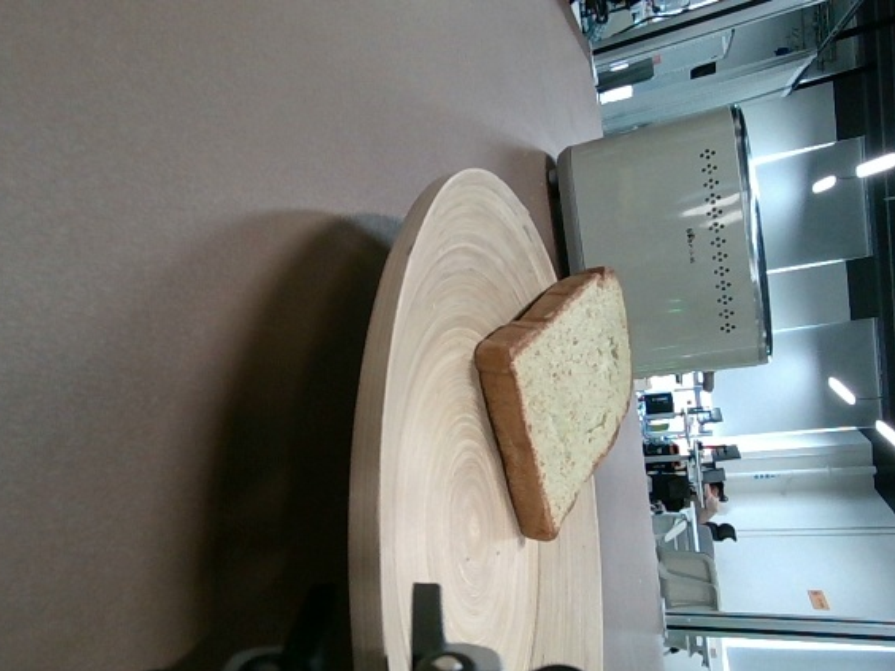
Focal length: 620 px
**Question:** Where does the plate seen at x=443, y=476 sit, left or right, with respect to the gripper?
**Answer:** Right

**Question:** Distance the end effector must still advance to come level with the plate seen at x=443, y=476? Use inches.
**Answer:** About 3.0in

